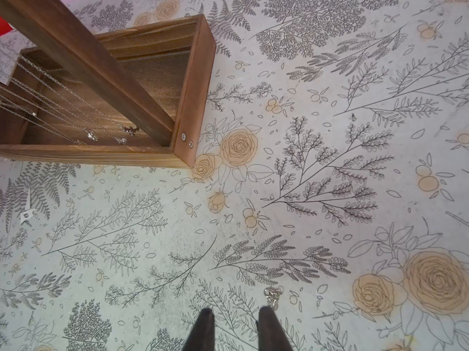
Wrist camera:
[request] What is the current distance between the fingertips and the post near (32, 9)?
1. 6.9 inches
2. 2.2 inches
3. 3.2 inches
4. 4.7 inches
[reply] 1. 6.9 inches
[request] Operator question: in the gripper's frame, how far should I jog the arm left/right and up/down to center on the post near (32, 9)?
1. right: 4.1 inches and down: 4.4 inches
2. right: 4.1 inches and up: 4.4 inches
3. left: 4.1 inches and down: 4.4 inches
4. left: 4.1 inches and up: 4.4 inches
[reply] 4. left: 4.1 inches and up: 4.4 inches
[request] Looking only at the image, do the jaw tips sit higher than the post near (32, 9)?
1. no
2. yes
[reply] 1. no
